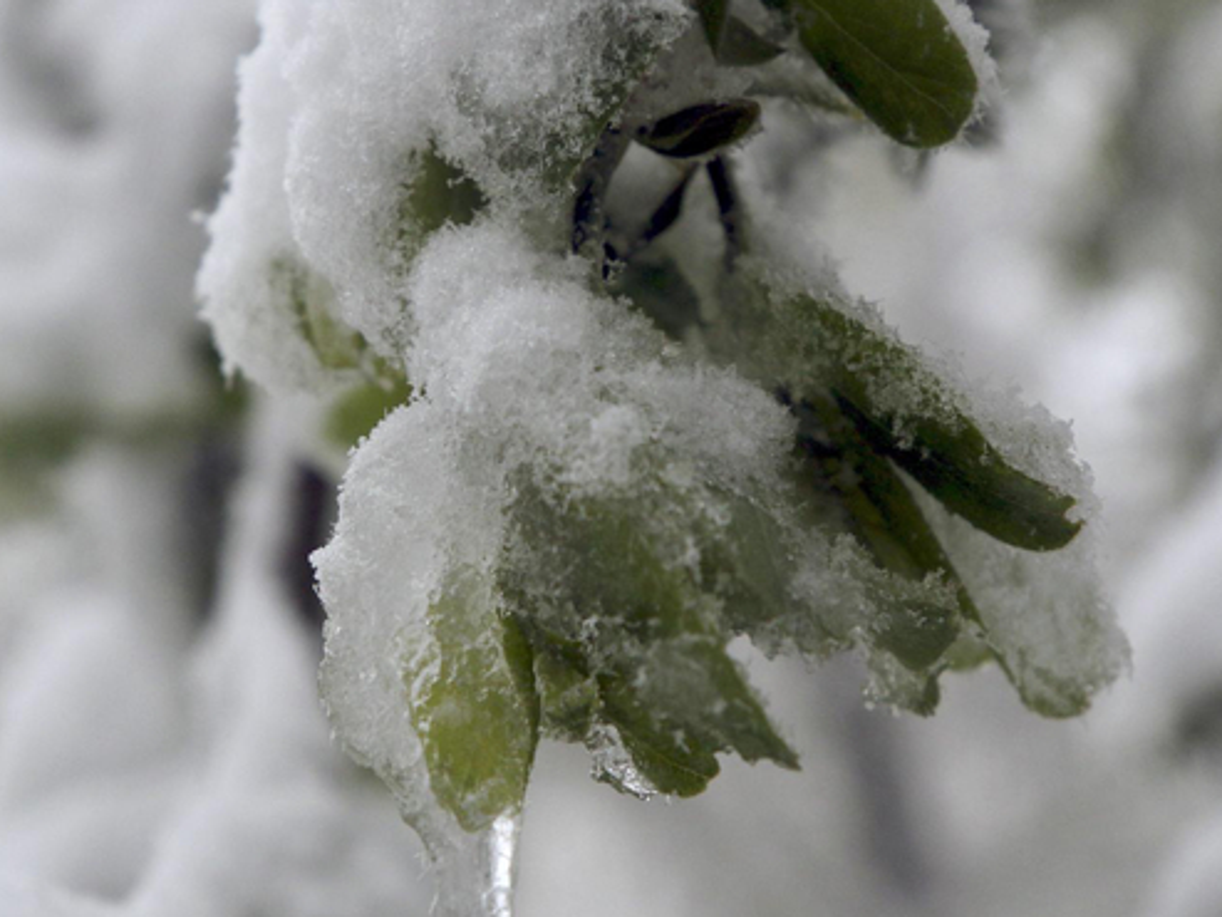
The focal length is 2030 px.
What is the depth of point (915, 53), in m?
0.27
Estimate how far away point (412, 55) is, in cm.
26.4
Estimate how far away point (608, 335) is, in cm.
25.1
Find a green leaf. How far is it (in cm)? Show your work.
Pixel: (635, 638)
Endpoints: (534, 489), (717, 767)
Span in pixels = √((717 - 534)² + (767 - 489)²) = 333 px
Physical span ≈ 3.8 cm
Depth = focal length × physical span / span in pixels = 2030 × 3.8 / 333 = 23.2 cm
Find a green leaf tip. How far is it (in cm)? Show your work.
Pixel: (474, 705)
Endpoints: (464, 576), (482, 829)
Span in pixels = √((482 - 464)² + (829 - 576)²) = 254 px
Physical span ≈ 2.9 cm
Depth = focal length × physical span / span in pixels = 2030 × 2.9 / 254 = 23.2 cm
